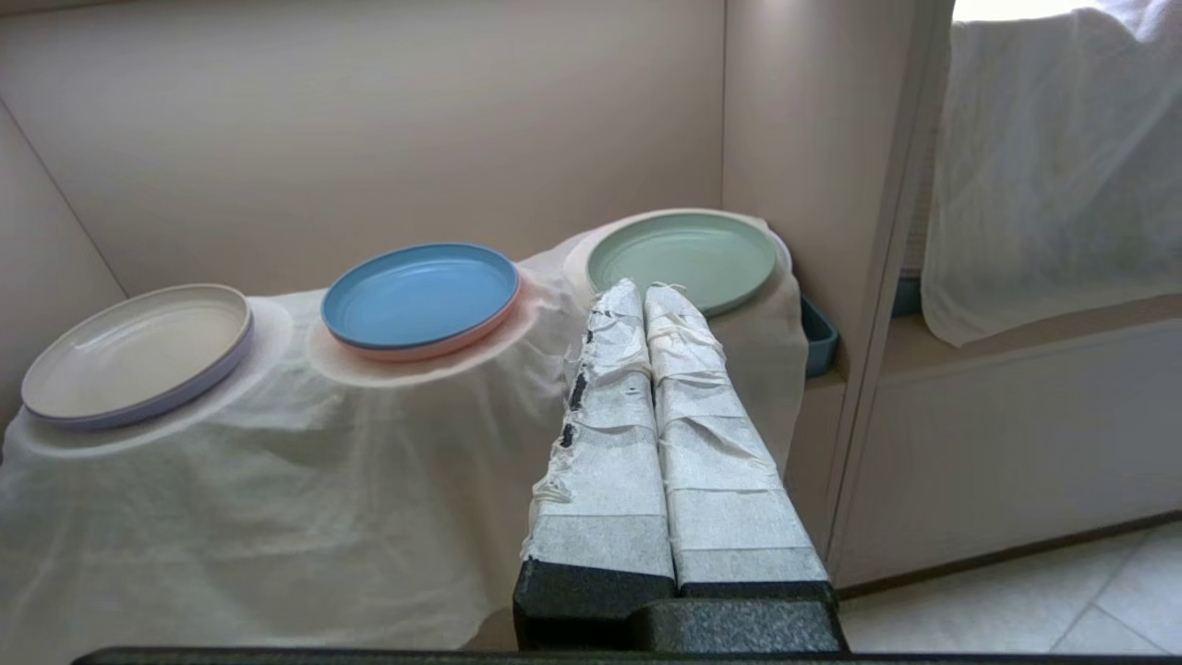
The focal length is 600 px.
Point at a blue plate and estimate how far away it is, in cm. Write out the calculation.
Location: (425, 292)
Edges: (323, 314), (517, 276)
Size in the image = sqrt((517 - 323)**2 + (314 - 276)**2) = 198 px
Real size ~ 19.8 cm
Distance from the camera = focal length * real size / size in the image = 600 * 19.8 / 198 = 60.0 cm
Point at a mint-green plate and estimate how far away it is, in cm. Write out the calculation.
Location: (699, 250)
Edges: (602, 240), (768, 277)
Size in the image = sqrt((768 - 602)**2 + (277 - 240)**2) = 170 px
Real size ~ 19.5 cm
Distance from the camera = focal length * real size / size in the image = 600 * 19.5 / 170 = 68.8 cm
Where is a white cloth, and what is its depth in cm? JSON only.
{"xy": [1056, 206], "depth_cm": 63.3}
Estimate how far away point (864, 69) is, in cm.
47.5
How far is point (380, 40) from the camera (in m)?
0.686
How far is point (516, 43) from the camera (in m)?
0.712
